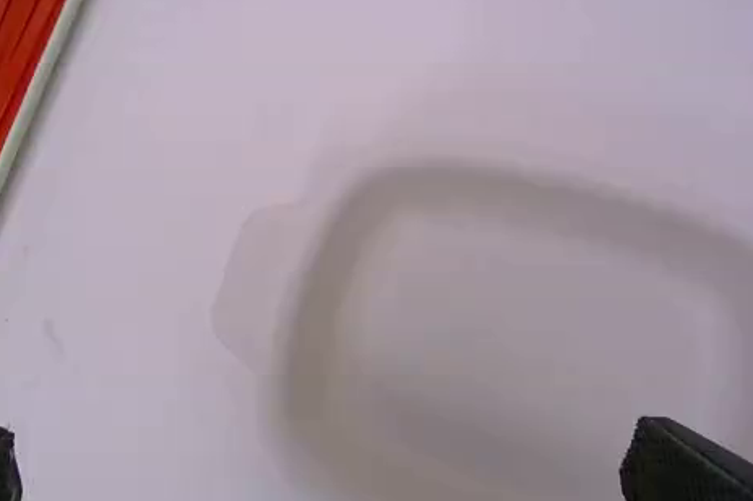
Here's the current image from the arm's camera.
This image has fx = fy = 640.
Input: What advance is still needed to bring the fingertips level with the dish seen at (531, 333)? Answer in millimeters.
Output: 146 millimeters
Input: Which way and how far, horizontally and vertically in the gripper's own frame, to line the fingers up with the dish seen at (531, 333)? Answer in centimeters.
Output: right by 8.5 centimeters; down by 8.1 centimeters
